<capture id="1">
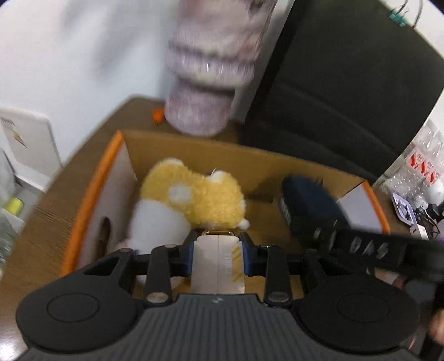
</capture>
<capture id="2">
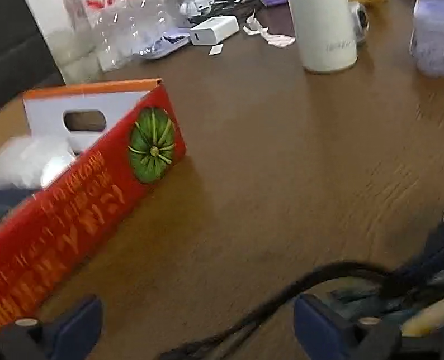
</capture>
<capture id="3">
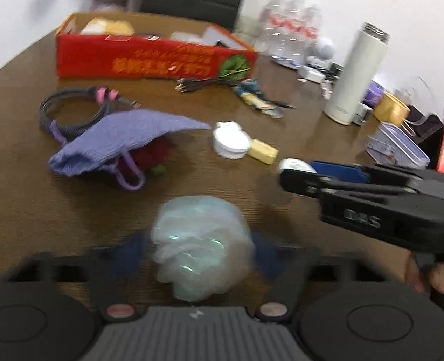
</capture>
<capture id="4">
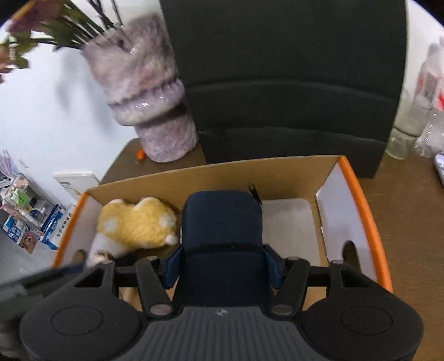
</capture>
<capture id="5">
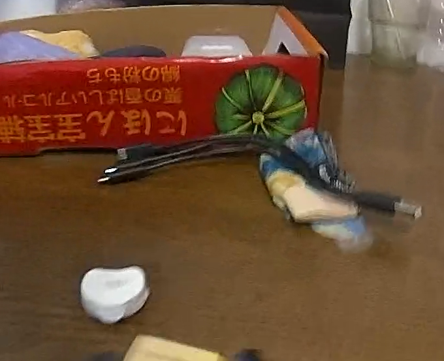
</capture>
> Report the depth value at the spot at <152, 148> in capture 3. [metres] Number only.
0.230
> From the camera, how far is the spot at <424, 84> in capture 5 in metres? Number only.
0.523
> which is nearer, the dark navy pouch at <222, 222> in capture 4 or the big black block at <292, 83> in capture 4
dark navy pouch
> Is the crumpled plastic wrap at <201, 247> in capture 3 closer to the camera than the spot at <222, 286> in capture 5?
Yes
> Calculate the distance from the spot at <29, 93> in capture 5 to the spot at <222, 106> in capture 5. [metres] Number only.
0.126
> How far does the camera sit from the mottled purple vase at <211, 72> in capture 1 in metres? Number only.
0.227
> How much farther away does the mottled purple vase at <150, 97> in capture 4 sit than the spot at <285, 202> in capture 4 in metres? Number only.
0.041
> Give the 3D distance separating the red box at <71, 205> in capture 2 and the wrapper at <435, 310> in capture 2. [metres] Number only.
0.222
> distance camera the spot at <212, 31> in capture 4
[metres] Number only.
0.158
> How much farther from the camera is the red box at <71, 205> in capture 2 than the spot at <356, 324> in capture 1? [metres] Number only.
0.222
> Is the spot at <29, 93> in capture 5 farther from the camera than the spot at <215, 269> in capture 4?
Yes
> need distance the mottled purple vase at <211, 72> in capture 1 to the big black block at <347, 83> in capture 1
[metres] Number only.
0.183
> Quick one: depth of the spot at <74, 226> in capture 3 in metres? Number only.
0.168
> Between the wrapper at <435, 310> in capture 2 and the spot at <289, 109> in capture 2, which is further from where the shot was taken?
spot at <289, 109> in capture 2
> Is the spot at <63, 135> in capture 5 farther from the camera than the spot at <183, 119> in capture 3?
Yes
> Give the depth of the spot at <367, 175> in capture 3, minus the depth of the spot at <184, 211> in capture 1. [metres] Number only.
0.048
